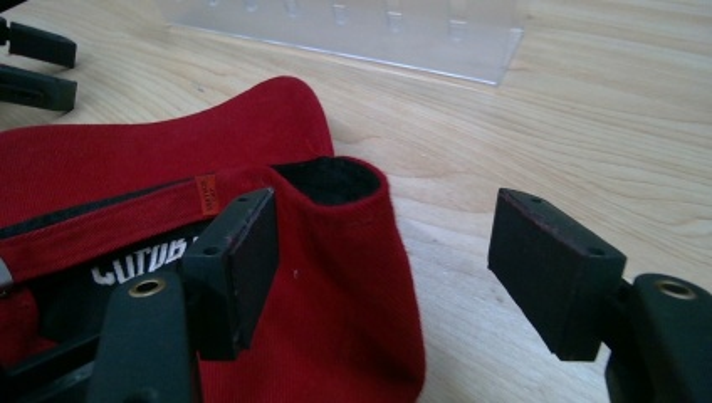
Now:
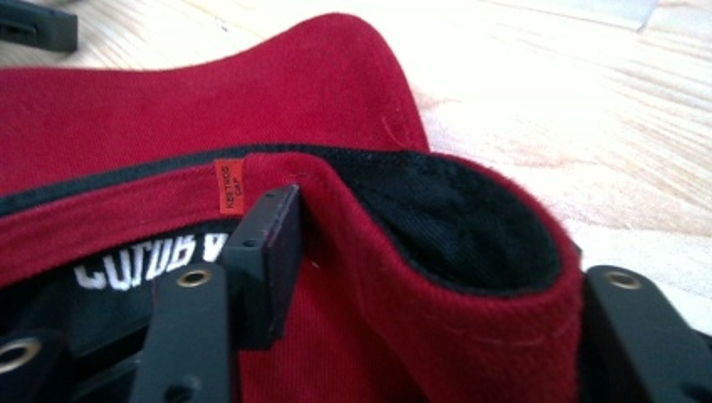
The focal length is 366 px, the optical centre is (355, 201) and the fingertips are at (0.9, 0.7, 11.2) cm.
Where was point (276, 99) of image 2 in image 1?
[242, 139]
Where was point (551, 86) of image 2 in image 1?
[439, 124]
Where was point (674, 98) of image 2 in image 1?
[516, 129]
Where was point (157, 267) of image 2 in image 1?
[156, 263]
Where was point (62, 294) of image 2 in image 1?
[83, 288]
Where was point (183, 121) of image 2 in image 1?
[172, 158]
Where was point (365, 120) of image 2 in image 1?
[300, 144]
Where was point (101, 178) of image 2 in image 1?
[112, 199]
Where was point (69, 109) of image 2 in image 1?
[82, 155]
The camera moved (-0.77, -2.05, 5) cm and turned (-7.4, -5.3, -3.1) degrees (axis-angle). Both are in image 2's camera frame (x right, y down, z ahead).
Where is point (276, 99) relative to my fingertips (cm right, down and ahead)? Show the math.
Match in image 1: (242, 139)
Lens distortion: small
With the camera's turn undone = (242, 139) rotated by (7.4, 5.3, 3.1) degrees = (280, 86)
Disparity in y = 86 - 99 = -13 px
Pixels from centre = 86 - 201 = -115 px
Depth = (focal length * move down - pixels from centre * move ahead) / disparity = (366 * (-2.05) - (-115) * 5) / (-13) = (-750.3 - (-575)) / (-13) = -175.3 / (-13) = 13.5 cm
Right of the camera = (x - centre x) * depth / focal length = (276 - 355) * 13.5 / 366 = -2.9 cm
Down from the camera = (y - centre y) * depth / focal length = (99 - 201) * 13.5 / 366 = -3.8 cm
Offset = (right, down, depth) - fingertips = (-2.9, -3.8, 13.5) - (0.9, 0.7, 11.2) = (-3.8, -4.5, 2.3) cm
If I closed now, would that point be between the fingertips? no
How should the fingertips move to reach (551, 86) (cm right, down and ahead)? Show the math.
Match in image 1: (439, 124)
Lens distortion: small
With the camera's turn undone = (439, 124) rotated by (7.4, 5.3, 3.1) degrees = (485, 76)
Disparity in x = 485 - 551 = -66 px
Pixels from centre = 485 - 355 = 130 px
Depth = (focal length * move right - pixels from centre * move ahead) / disparity = (366 * (-0.77) - 130 * 5) / (-66) = (-281.82 - 650) / (-66) = -931.82 / (-66) = 14.1 cm
Right of the camera = (x - centre x) * depth / focal length = (551 - 355) * 14.1 / 366 = 7.6 cm
Down from the camera = (y - centre y) * depth / focal length = (86 - 201) * 14.1 / 366 = -4.4 cm
Offset = (right, down, depth) - fingertips = (7.6, -4.4, 14.1) - (0.9, 0.7, 11.2) = (6.7, -5.1, 2.9) cm
If I closed now, would that point be between the fingertips? no
